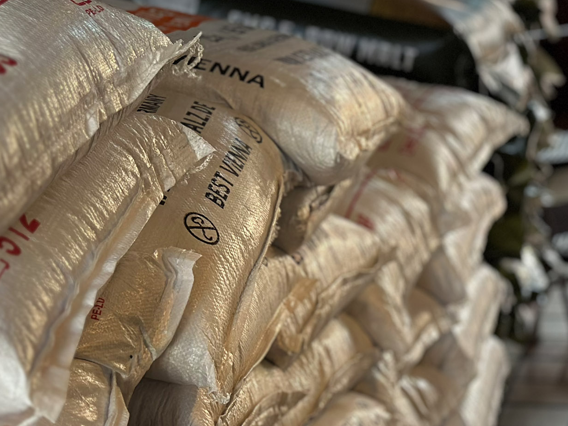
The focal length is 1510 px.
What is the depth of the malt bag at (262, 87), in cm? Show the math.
Opposite edges: (142, 6), (336, 183)
Real span: about 35.5 cm
Span in pixels = sqrt((336 - 142)^2 + (183 - 6)^2) = 263 px
Depth = focal length * real span / span in pixels = 1510 * 35.5 / 263 = 203.8 cm
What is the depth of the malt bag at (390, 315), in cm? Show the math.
Opposite edges: (365, 286), (430, 346)
Real span: about 13.9 cm
Span in pixels = sqrt((430 - 365)^2 + (346 - 286)^2) = 88 px
Depth = focal length * real span / span in pixels = 1510 * 13.9 / 88 = 238.5 cm
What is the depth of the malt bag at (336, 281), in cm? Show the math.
Opposite edges: (373, 232), (269, 357)
Real span: about 22.8 cm
Span in pixels = sqrt((373 - 269)^2 + (357 - 232)^2) = 163 px
Depth = focal length * real span / span in pixels = 1510 * 22.8 / 163 = 211.2 cm
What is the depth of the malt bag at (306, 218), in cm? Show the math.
Opposite edges: (348, 178), (284, 251)
Real span: about 13.2 cm
Span in pixels = sqrt((348 - 284)^2 + (251 - 178)^2) = 97 px
Depth = focal length * real span / span in pixels = 1510 * 13.2 / 97 = 205.5 cm
